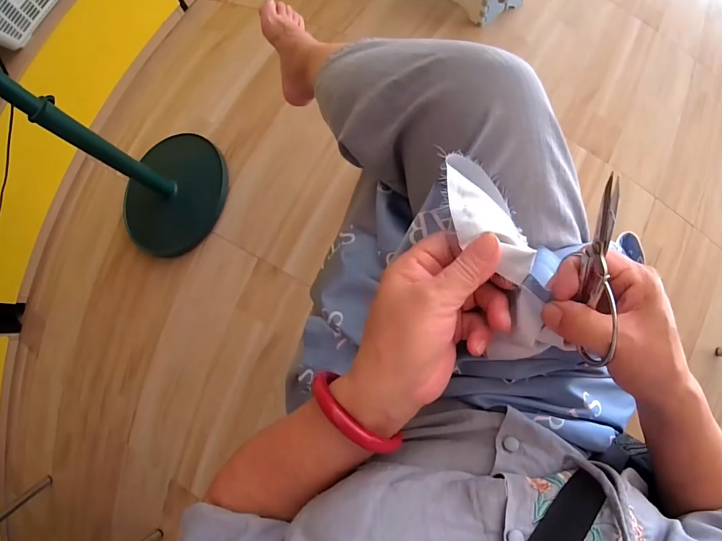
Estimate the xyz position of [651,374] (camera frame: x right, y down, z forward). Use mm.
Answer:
(171, 61, 193)

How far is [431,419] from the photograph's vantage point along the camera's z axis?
0.291 metres

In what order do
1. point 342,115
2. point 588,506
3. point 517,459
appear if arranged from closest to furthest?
point 588,506
point 517,459
point 342,115

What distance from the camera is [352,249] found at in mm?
384

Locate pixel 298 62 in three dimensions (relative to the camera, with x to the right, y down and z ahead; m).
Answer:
(-0.104, -0.300, 0.537)

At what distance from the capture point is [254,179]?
3.040 ft

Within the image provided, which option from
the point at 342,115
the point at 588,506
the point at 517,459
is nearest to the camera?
the point at 588,506

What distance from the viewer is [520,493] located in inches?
8.26

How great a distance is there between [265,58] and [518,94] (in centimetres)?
86.1

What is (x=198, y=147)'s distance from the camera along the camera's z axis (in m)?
0.940

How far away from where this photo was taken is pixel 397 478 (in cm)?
23.6

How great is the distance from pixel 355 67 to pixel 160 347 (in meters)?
0.823

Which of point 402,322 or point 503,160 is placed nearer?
point 402,322

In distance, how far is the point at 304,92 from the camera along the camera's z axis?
55.4 centimetres

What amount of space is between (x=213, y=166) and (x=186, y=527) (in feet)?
2.678

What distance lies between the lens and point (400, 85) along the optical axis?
303 millimetres

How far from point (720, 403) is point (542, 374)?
0.976 m

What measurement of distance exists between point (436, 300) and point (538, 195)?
0.124m

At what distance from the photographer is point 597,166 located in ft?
2.826

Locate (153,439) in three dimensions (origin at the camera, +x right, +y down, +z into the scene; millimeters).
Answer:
(-550, 399, 883)

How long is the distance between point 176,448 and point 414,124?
0.945 meters

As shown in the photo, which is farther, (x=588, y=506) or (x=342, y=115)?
(x=342, y=115)

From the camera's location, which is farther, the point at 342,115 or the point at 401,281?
the point at 342,115
